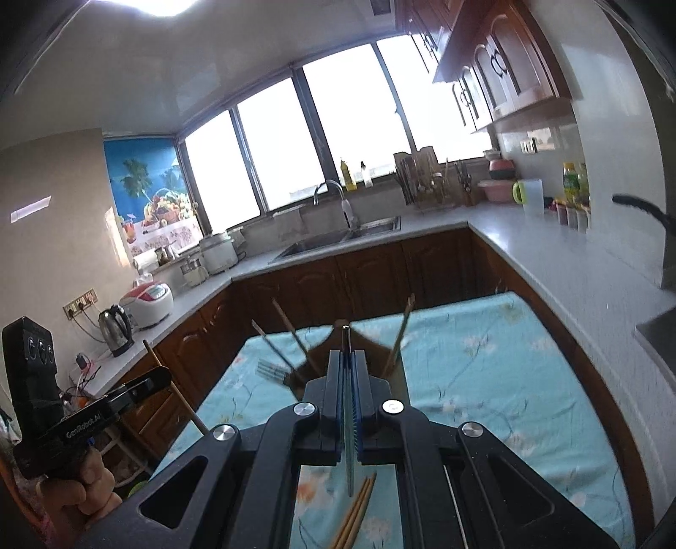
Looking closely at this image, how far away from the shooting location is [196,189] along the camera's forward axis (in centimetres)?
210.3

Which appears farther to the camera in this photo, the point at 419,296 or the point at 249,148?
the point at 249,148

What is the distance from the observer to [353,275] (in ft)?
4.543

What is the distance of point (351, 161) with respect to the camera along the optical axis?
1.730 metres

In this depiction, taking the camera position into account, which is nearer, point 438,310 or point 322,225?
point 438,310

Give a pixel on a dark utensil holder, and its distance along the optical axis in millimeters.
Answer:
(372, 344), 324 millimeters

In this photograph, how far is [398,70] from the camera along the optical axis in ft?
4.645

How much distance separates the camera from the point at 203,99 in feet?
5.053

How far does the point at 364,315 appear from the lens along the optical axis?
4.839ft

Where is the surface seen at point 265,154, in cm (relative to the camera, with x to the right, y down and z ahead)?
(-65.1, -114.1, 191.1)

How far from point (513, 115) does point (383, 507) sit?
4.313 ft

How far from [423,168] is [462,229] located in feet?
1.706

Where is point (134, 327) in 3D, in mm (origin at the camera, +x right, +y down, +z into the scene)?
(-1170, 208, 1098)

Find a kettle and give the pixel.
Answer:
(115, 330)

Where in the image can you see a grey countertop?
(571,270)

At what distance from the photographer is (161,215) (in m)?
1.736

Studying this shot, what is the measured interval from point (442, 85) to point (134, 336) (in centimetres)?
258.9

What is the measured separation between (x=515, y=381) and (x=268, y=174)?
7.203 ft

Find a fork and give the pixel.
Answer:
[271,372]

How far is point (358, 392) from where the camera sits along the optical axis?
0.090 meters

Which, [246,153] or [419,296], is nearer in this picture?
[419,296]

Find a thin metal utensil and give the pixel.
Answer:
[349,465]
